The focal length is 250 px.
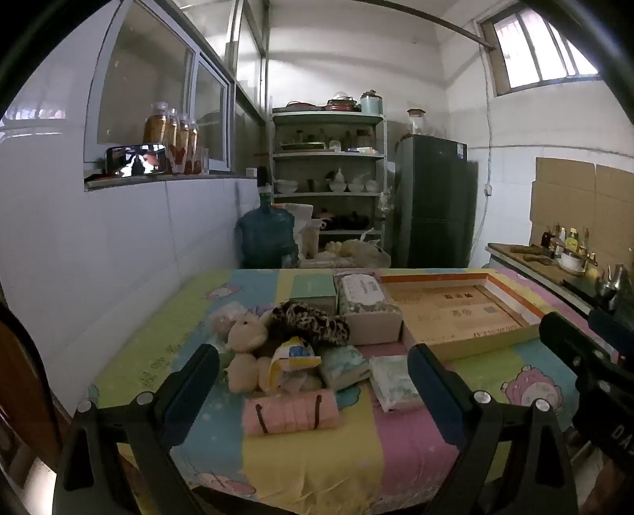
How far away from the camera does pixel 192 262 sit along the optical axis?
63.0 cm

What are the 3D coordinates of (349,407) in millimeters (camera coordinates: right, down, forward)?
(34, 156, 219)

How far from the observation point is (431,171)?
5.901 feet

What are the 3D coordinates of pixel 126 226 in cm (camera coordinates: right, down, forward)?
(-34.6, -6.5, 34.4)

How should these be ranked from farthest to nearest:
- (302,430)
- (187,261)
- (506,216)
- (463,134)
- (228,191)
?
(463,134) → (506,216) → (228,191) → (187,261) → (302,430)

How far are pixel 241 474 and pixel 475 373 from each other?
29.5 cm

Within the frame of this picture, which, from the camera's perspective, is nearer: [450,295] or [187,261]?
[450,295]

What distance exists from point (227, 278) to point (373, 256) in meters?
0.836

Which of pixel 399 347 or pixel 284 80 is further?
pixel 284 80

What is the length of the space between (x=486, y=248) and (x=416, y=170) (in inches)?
36.28

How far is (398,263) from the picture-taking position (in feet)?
7.237

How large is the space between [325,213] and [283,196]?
0.420 m

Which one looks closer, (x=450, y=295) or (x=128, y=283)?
(x=128, y=283)

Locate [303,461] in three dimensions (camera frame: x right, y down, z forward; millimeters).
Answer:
(-11, 177, 158)

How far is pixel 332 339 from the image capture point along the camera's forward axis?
10.52 inches

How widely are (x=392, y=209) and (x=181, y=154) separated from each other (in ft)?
6.882

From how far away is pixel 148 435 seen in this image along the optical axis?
0.139 feet

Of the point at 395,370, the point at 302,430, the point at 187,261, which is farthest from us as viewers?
the point at 187,261

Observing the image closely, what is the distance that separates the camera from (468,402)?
0.191 ft

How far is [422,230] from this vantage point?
196.0 cm

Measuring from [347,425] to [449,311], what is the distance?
0.966 ft

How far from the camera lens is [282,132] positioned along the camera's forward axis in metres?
2.146

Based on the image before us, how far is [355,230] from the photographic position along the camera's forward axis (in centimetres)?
211.3
